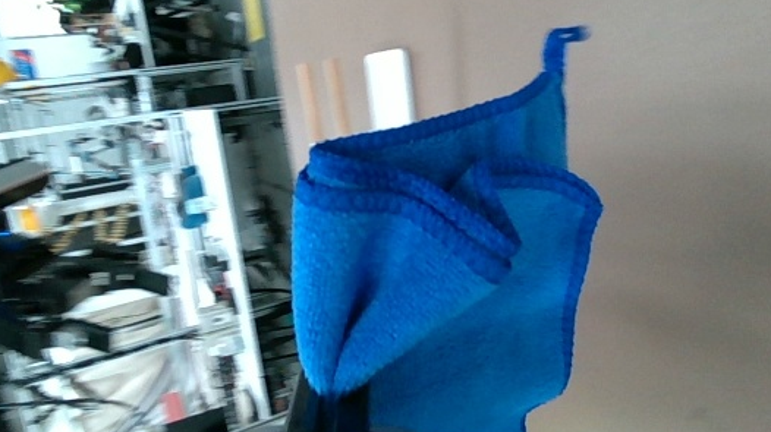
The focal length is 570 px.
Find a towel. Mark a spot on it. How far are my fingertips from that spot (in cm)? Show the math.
Where the fingertips would meet: at (334, 400), depth ~ 16.4 cm
Towel: at (443, 281), depth ~ 13.4 cm
Forward = object depth - fingertip depth = 13.4 - 16.4 = -3.0 cm
Right of the fingertips ~ 2.8 cm
Down from the fingertips ~ -3.9 cm
Straight-line distance = sqrt(forward**2 + right**2 + down**2) = sqrt((-3.0)**2 + 2.8**2 + (-3.9)**2) = 5.7 cm
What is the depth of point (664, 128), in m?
0.489
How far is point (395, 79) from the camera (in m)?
0.873
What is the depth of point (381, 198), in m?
0.130
